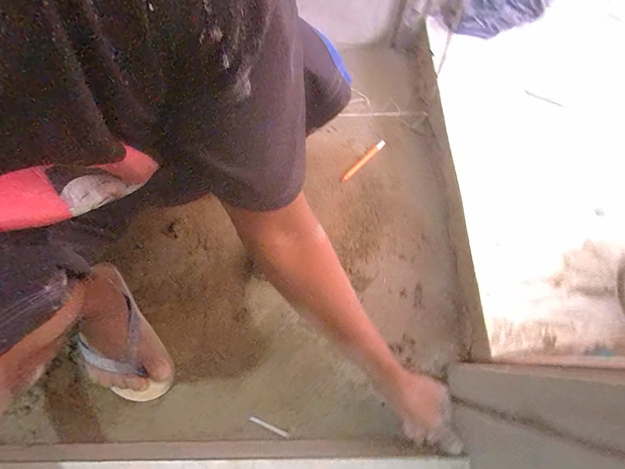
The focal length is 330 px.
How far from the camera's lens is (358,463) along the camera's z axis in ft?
1.414

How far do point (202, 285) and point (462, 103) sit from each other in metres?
1.189

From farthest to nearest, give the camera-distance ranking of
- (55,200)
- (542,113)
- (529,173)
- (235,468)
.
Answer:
1. (529,173)
2. (542,113)
3. (235,468)
4. (55,200)

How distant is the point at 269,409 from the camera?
1.731ft

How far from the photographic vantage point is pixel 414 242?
61.8 centimetres

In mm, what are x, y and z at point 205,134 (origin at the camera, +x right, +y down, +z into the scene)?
(-87, -82, 267)

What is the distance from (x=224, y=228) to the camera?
62.8 cm

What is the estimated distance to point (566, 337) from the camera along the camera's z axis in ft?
1.544

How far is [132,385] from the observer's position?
517 millimetres

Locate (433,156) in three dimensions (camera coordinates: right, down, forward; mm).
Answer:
(246, -159, 666)

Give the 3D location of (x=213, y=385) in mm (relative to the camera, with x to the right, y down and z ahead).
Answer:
(-163, 249, 540)

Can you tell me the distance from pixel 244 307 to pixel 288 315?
0.082 metres

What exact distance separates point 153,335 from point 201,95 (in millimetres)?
456

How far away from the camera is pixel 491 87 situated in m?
1.170

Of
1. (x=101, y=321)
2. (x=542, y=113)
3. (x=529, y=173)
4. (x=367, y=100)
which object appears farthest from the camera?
(x=529, y=173)

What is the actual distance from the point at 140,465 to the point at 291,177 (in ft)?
1.409

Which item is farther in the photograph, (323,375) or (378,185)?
(378,185)

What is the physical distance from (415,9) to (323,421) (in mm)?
828

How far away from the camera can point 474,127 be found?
1291 millimetres

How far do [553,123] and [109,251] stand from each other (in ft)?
4.160

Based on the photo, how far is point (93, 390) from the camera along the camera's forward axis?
538 mm

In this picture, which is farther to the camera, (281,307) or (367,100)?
(367,100)

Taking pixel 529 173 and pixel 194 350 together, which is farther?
pixel 529 173
